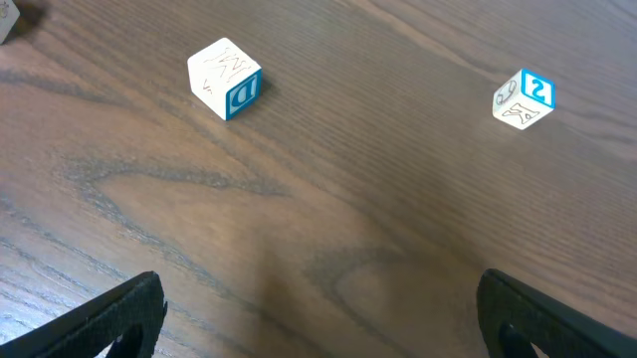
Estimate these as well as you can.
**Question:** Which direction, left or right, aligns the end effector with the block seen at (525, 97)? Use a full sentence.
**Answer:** To line up with the block seen at (525, 97), the gripper must shift right.

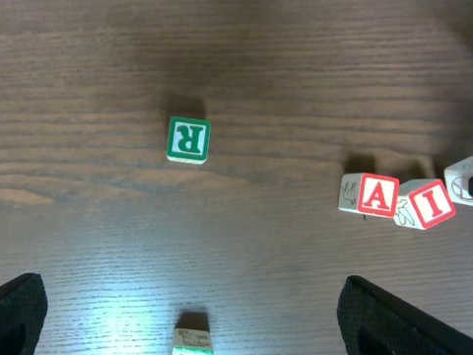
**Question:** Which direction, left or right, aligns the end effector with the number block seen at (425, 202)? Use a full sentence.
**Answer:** To line up with the number block seen at (425, 202), the gripper must shift right.

